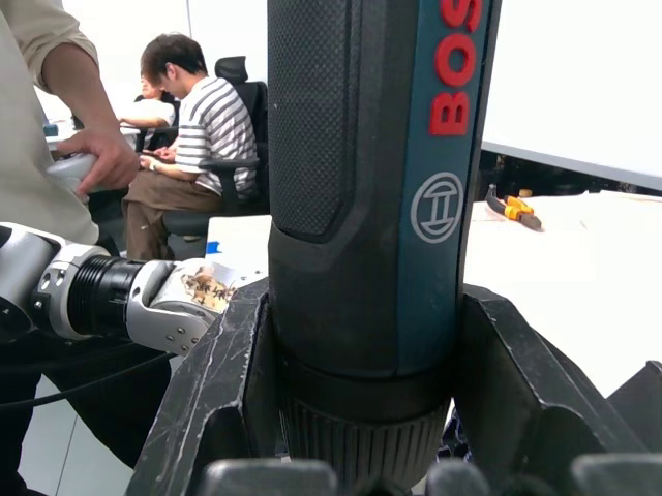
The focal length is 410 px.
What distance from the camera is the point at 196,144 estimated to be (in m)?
1.58

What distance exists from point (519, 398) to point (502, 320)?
0.045 feet

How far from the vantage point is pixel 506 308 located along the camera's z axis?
7.3 cm

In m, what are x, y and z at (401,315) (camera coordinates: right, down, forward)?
(0.012, 0.011, 0.066)

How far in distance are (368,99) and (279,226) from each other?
1.02 inches

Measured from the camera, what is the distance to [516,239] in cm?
57.7

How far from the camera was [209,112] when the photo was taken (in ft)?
5.13

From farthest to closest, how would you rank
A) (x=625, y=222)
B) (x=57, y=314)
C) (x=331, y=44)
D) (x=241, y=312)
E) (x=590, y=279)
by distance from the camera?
(x=625, y=222) → (x=590, y=279) → (x=57, y=314) → (x=241, y=312) → (x=331, y=44)

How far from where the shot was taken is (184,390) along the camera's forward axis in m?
0.06

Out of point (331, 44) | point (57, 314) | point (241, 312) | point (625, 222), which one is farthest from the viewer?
point (625, 222)

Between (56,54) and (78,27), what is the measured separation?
0.07m

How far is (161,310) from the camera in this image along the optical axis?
0.24 meters

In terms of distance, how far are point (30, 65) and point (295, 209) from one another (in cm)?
72.0

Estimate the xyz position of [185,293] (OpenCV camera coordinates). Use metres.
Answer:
(-0.086, 0.029, 0.243)

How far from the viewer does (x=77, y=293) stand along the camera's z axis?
250mm

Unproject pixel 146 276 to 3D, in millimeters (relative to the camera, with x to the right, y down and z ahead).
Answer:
(-113, 19, 251)

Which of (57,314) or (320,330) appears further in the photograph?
(57,314)

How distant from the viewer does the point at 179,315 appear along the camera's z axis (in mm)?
238

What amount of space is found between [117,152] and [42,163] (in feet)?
0.34

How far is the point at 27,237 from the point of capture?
26.6 cm

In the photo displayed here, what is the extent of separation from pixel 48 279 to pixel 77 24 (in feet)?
1.83

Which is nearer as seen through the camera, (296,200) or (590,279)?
(296,200)

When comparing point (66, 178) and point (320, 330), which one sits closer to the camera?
point (320, 330)
